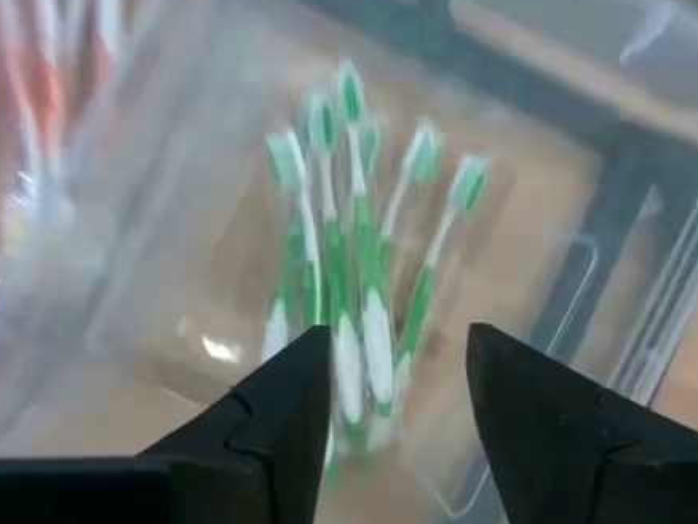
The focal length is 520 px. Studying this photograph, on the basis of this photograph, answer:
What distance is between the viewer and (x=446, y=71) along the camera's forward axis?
0.961 feet

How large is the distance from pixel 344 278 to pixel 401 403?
0.079 m

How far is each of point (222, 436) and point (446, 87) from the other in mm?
271

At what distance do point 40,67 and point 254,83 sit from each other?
0.351 ft

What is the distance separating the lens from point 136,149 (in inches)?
11.35

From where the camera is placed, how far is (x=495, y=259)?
11.89 inches

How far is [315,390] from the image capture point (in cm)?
8.2

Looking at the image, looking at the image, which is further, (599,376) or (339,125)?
(599,376)

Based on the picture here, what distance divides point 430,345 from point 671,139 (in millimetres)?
183

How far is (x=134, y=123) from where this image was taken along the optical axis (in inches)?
11.31

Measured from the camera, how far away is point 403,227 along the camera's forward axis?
0.958 feet

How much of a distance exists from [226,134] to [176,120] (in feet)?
0.092

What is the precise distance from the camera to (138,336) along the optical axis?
0.294m

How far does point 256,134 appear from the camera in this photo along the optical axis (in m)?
0.292

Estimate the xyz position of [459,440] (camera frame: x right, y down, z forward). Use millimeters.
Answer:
(65, 105, 304)

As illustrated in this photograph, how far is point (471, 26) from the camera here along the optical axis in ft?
0.907

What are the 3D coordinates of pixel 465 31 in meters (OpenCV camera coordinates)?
(0.063, -0.124, 0.278)

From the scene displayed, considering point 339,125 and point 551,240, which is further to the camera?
point 551,240

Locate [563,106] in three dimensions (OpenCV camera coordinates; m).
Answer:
(0.122, -0.089, 0.294)

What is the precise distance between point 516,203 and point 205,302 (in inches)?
7.38

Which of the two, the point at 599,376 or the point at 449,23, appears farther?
the point at 599,376
